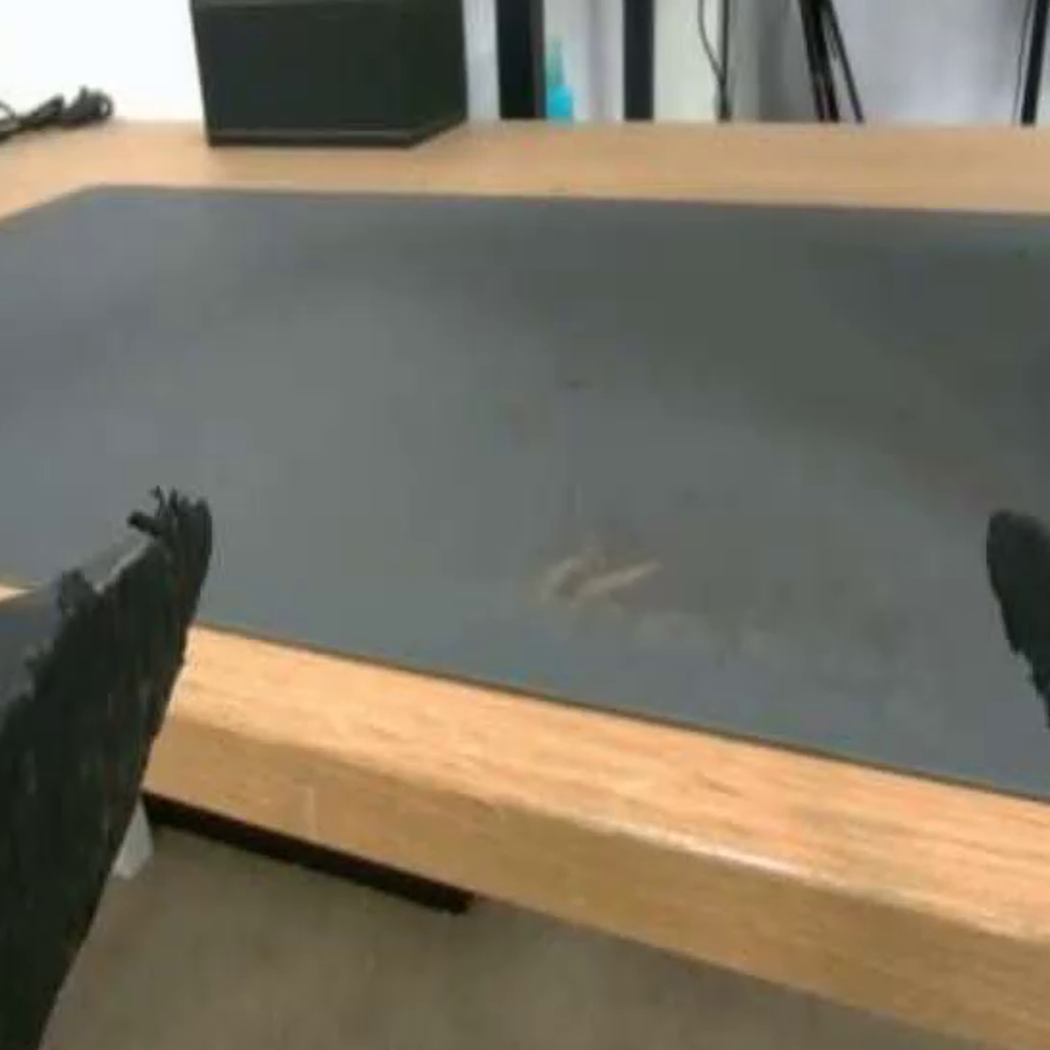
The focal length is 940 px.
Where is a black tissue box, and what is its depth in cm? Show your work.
Position in the image: (303, 62)
Edges: (200, 73), (463, 55)
Span in the image = sqrt((463 - 200)**2 + (73 - 55)**2) = 264 px
Physical span ~ 22.4 cm
Distance from the camera = focal length * physical span / span in the image = 940 * 22.4 / 264 = 79.8 cm
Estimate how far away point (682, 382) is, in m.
0.362
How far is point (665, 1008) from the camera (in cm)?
110.4
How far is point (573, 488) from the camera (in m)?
0.304
